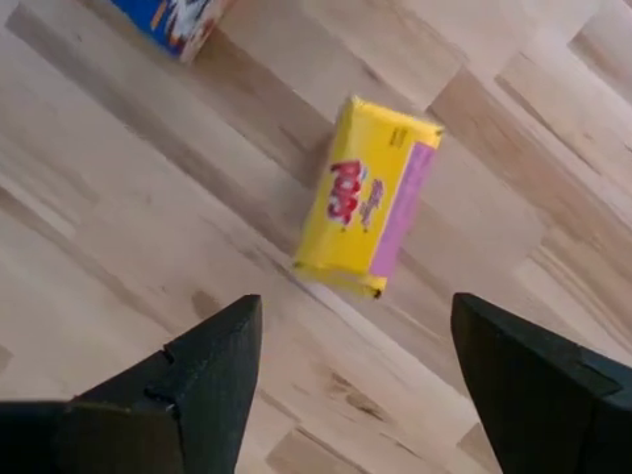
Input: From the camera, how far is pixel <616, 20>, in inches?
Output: 10.7 inches
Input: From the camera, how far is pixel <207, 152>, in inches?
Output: 11.4 inches
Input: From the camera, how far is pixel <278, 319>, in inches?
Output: 11.9 inches
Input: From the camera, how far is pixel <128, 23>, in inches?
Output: 11.0 inches
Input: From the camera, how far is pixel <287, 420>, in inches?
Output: 12.3 inches
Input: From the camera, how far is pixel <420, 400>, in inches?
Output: 12.1 inches
